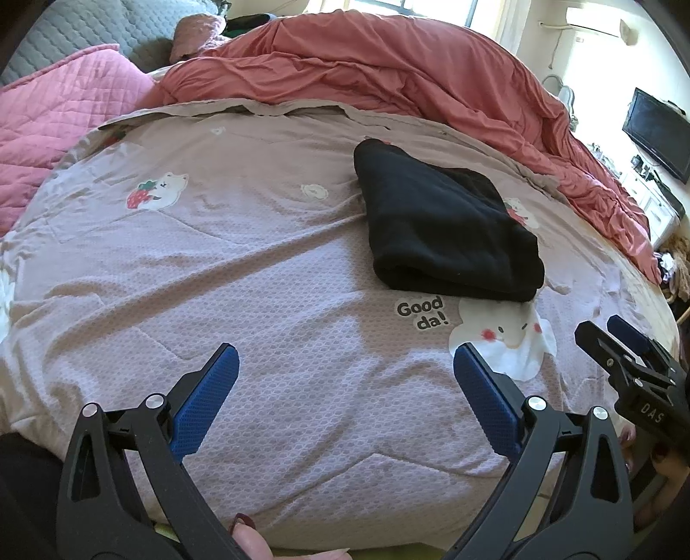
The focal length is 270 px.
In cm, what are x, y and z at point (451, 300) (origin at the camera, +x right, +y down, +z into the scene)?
(9.8, 2.4, 23.0)

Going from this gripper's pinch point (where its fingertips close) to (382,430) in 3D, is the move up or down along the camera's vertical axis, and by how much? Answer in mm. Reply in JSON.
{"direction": "down", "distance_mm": 62}

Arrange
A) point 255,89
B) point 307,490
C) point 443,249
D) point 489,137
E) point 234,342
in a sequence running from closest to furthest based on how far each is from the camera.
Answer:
point 307,490 → point 234,342 → point 443,249 → point 255,89 → point 489,137

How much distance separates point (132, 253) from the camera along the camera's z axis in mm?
196

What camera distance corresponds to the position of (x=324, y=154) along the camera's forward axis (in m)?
0.395

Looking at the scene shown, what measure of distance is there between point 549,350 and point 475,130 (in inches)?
23.92

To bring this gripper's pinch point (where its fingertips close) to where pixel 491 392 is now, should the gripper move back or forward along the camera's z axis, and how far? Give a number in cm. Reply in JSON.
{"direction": "back", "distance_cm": 5.6}

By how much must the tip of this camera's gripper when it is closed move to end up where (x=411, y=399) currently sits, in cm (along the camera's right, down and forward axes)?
(4.5, 4.8, 3.0)

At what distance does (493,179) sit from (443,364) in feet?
1.566

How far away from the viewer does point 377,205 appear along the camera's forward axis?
0.241 metres

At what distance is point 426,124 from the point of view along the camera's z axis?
560 mm

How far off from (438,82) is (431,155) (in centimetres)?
29.1

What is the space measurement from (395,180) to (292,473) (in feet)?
0.864

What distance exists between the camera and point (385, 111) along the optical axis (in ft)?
1.997

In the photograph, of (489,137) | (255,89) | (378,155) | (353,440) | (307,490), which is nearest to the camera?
(307,490)

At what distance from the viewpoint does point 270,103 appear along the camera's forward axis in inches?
20.16

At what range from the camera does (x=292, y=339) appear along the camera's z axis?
0.174 meters

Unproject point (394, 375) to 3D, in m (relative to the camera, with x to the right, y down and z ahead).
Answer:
(0.034, 0.069, 0.170)

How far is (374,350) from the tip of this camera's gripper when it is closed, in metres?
0.058

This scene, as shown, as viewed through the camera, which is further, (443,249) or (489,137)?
(489,137)

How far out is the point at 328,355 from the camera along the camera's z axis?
0.171 m

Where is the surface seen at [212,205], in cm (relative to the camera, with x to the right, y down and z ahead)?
(-15.1, -8.0, 26.9)

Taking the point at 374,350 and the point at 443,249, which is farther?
the point at 443,249

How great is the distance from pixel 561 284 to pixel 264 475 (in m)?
0.402

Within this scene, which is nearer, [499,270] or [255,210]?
[499,270]

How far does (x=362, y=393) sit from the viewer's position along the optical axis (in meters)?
0.158

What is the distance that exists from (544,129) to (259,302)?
1.044m
